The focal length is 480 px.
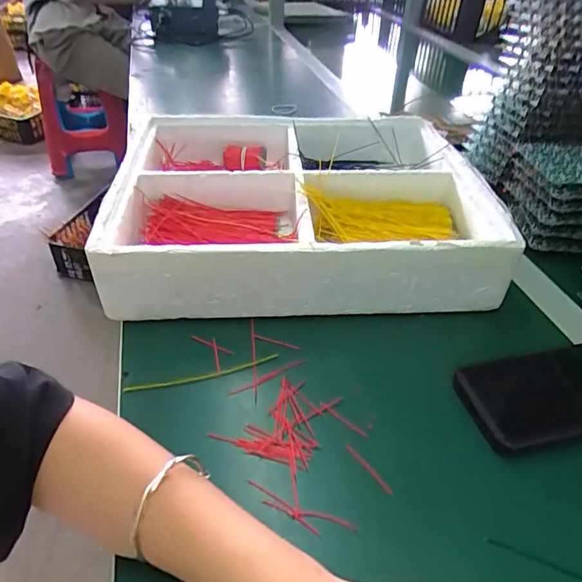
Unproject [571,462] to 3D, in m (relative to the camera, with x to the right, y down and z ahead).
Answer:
(0.197, 0.120, 0.339)

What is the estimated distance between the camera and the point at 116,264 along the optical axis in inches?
15.98

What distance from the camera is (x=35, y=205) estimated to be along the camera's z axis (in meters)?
2.25

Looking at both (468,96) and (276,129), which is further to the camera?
(468,96)

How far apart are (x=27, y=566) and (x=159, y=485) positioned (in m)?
0.97

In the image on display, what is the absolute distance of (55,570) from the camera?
1.00 metres

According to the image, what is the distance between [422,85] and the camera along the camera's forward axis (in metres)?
1.61

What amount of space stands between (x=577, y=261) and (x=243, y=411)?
1.360 feet

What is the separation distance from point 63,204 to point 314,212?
7.045ft

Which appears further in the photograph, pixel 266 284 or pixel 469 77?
pixel 469 77

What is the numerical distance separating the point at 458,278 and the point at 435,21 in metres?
1.57

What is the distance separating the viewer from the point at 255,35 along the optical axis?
117.6 cm

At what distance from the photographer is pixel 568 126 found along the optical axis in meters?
0.65

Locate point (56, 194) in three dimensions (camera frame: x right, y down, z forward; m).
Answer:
(-1.168, -0.480, 2.411)

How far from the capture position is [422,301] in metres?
0.46

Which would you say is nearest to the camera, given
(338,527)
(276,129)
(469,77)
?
(338,527)

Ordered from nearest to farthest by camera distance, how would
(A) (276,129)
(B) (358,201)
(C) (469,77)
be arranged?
(B) (358,201), (A) (276,129), (C) (469,77)

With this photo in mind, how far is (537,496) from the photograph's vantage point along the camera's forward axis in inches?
12.69

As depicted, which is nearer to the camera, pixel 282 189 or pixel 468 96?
pixel 282 189

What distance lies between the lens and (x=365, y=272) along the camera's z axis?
0.43 m

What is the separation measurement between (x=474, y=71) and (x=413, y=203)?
1114 millimetres

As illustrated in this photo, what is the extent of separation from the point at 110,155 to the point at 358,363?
8.156ft

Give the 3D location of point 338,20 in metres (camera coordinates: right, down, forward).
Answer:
(0.142, -0.812, 1.452)
